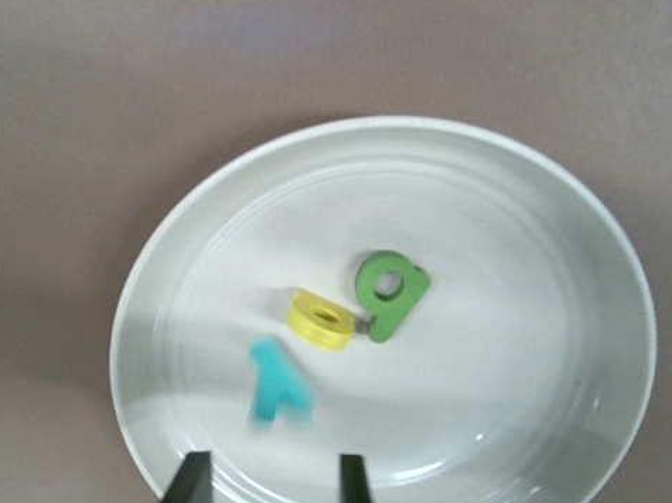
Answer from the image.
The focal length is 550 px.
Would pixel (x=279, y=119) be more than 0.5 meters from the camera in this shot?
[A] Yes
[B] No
B
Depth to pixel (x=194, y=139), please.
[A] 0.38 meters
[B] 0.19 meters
B
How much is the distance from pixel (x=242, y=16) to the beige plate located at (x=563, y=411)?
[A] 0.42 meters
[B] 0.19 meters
B
